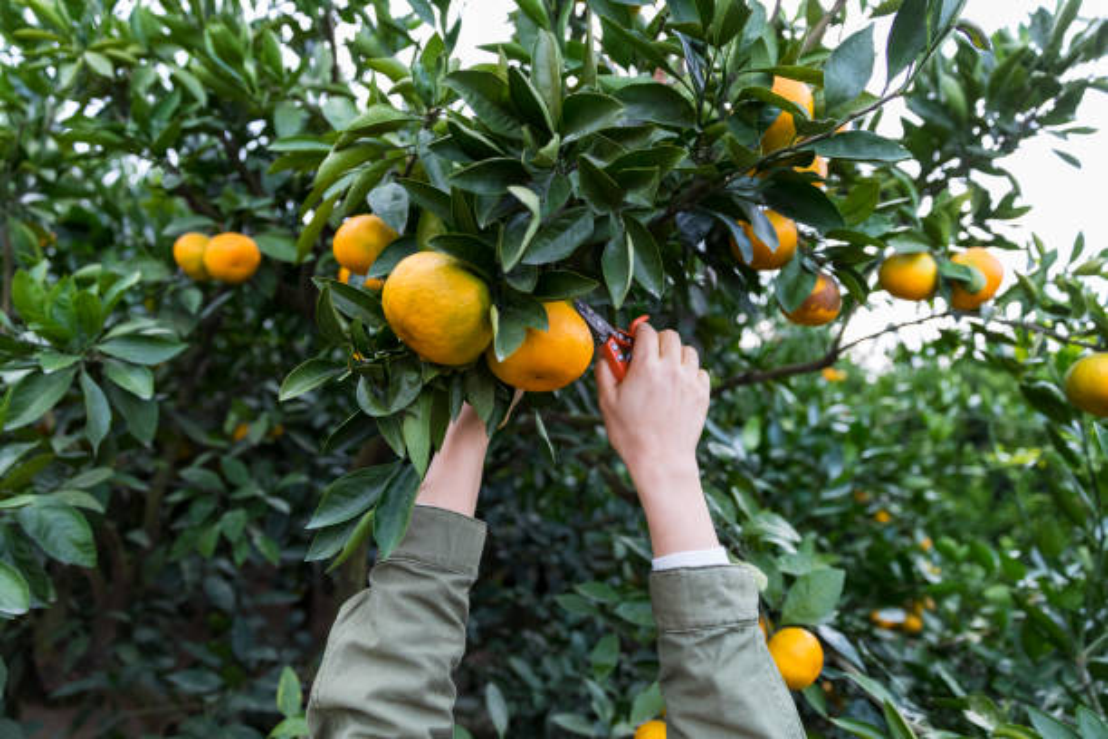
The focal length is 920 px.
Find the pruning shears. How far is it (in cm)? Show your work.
Location: (612, 339)
Edges: (583, 301), (629, 364)
Size in pixels = √((629 − 583)² + (364 − 301)²) = 78 px
Physical size ≈ 7.2 cm
Depth = focal length × physical size ÷ size in pixels = 920 × 7.2 ÷ 78 = 84.9 cm
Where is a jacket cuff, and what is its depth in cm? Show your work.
Location: (703, 596)
Edges: (650, 600), (757, 595)
Size in pixels = √((757 − 650)² + (600 − 595)²) = 107 px
Physical size ≈ 9.1 cm
Depth = focal length × physical size ÷ size in pixels = 920 × 9.1 ÷ 107 = 78.2 cm
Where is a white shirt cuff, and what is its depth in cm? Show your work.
Location: (692, 558)
Edges: (654, 564), (726, 555)
Size in pixels = √((726 − 654)² + (564 − 555)²) = 73 px
Physical size ≈ 6.4 cm
Depth = focal length × physical size ÷ size in pixels = 920 × 6.4 ÷ 73 = 80.7 cm
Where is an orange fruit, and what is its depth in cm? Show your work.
Location: (439, 308)
Edges: (399, 263), (478, 355)
Size in pixels = √((478 − 399)² + (355 − 263)²) = 121 px
Physical size ≈ 9.2 cm
Depth = focal length × physical size ÷ size in pixels = 920 × 9.2 ÷ 121 = 70.0 cm
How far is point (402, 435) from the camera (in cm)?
72.3
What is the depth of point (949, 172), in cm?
120.3
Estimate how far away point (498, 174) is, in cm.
68.7
